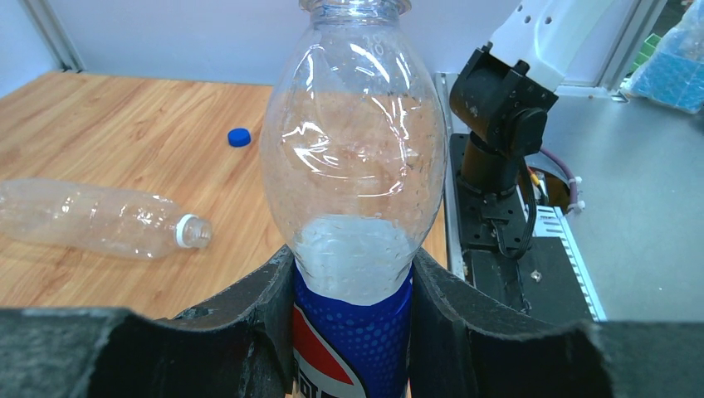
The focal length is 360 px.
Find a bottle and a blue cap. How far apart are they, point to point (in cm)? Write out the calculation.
Bottle: pixel (125, 223), depth ≈ 31.7 cm
Blue cap: pixel (238, 136), depth ≈ 48.2 cm
Offset in the image plane ≈ 11.7 cm
Depth offset = 48.2 - 31.7 = 16.5 cm
Total distance = √(offset in the image plane² + depth offset²) = √(11.7² + 16.5²) = 20.2 cm
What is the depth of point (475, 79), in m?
0.338
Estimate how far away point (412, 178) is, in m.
0.089
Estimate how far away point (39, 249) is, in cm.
35.6
